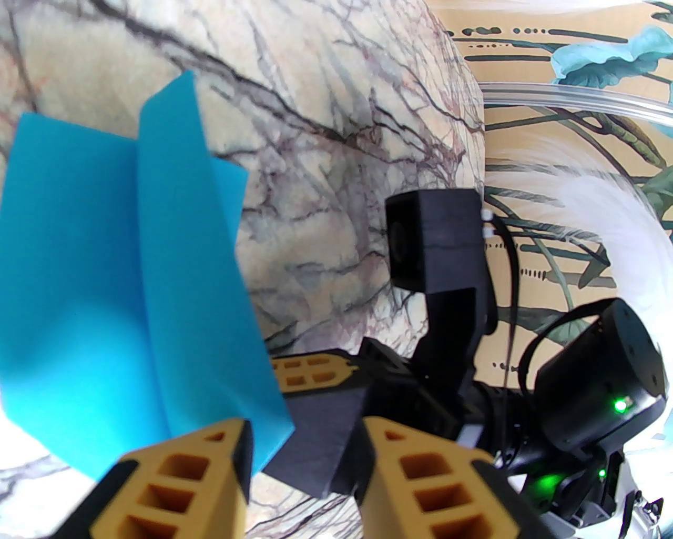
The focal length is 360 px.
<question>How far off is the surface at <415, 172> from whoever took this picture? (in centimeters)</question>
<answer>29.5 cm</answer>
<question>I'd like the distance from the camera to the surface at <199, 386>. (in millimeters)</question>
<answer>94 mm</answer>
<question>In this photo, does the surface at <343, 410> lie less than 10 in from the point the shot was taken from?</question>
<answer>yes</answer>
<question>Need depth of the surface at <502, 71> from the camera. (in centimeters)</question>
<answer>48.8 cm</answer>
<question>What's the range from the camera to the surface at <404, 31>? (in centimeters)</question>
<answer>26.1 cm</answer>
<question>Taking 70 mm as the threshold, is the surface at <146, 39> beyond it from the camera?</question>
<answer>yes</answer>
